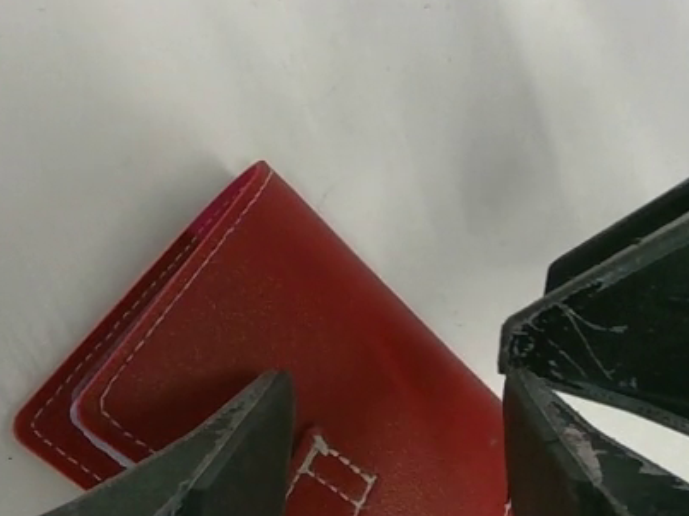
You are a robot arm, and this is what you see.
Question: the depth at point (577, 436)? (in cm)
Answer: The camera is 10.0 centimetres from point (577, 436).

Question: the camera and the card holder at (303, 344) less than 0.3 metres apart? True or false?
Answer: True

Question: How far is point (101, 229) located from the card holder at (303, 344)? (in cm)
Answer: roughly 5.1 centimetres

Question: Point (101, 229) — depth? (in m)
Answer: Its depth is about 0.167 metres.

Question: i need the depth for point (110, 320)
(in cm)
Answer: 16.4 centimetres or so.

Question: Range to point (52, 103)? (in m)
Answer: Around 0.167 metres.

